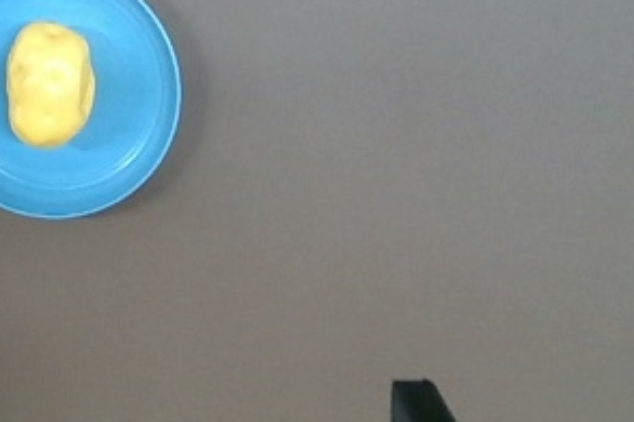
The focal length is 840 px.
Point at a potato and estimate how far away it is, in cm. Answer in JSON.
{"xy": [50, 82], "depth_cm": 59.3}
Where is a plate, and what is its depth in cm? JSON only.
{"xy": [145, 113], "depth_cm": 64.3}
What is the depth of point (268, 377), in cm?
68.4
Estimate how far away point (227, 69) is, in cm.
64.4
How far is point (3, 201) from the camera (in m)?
0.645
